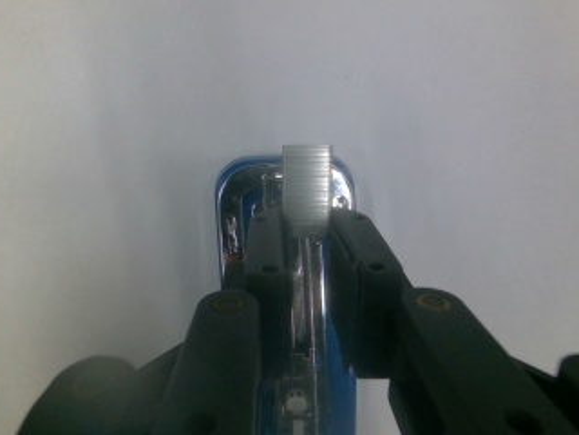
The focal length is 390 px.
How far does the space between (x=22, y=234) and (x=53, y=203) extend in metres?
0.02

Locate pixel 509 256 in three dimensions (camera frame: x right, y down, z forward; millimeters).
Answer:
(94, 17, 173)

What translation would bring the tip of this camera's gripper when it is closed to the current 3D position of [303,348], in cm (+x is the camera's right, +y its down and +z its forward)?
(0.1, 3.6, 1.4)

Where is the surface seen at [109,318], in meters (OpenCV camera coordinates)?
(-0.080, 0.045, 0.170)

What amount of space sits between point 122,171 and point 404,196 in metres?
0.12

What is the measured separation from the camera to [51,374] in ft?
0.56

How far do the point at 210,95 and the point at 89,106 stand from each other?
52 millimetres

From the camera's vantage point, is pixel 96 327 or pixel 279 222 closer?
pixel 279 222

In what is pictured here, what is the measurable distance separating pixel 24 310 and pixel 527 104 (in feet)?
0.77

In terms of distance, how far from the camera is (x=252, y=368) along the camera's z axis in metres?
0.06

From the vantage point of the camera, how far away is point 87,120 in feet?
0.54

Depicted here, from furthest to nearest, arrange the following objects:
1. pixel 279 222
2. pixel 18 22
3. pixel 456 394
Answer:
pixel 18 22 → pixel 279 222 → pixel 456 394

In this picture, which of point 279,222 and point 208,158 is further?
point 208,158

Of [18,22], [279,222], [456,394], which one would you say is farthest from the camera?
[18,22]

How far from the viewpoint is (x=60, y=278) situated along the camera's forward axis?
0.17 metres

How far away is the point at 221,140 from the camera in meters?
0.17

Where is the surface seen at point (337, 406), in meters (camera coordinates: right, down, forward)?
(0.020, 0.078, 0.163)

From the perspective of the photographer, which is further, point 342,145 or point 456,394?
point 342,145

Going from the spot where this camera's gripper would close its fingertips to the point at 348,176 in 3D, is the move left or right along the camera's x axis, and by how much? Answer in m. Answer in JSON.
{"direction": "right", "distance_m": 0.020}

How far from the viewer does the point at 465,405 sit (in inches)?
1.98

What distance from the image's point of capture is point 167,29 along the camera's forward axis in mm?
163

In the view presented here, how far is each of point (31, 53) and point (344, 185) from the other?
0.14 meters

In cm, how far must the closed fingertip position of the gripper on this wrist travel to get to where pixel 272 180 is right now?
4.5

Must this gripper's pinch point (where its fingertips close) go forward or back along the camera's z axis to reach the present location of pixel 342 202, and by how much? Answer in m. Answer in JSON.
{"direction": "forward", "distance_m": 0.038}

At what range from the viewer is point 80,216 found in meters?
0.17

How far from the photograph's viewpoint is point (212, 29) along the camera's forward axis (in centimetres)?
16.3
